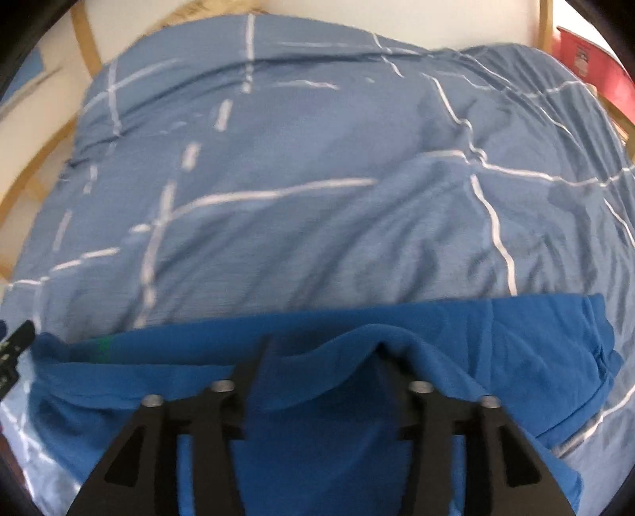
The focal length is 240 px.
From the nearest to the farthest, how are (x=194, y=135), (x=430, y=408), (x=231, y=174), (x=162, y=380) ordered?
(x=430, y=408) → (x=162, y=380) → (x=231, y=174) → (x=194, y=135)

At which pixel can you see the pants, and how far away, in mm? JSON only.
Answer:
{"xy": [476, 349], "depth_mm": 128}

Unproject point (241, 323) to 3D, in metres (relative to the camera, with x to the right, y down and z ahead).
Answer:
(-0.052, 0.033, 0.154)

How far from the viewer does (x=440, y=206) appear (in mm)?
179

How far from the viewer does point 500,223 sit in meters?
0.17

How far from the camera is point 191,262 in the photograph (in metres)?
0.18

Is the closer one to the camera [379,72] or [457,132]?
[457,132]

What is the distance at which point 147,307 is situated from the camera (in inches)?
6.64

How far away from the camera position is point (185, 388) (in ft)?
0.40

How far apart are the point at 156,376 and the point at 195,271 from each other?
0.09 meters

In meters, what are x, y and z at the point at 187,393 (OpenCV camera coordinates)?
(-0.081, 0.073, 0.120)

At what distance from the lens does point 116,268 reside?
0.18 m

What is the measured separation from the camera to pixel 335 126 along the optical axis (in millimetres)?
215

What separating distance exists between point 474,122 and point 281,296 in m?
0.31

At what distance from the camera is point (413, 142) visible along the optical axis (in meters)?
0.21

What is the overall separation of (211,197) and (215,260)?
55mm

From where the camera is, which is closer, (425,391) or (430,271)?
(425,391)

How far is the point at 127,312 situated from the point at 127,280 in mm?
30
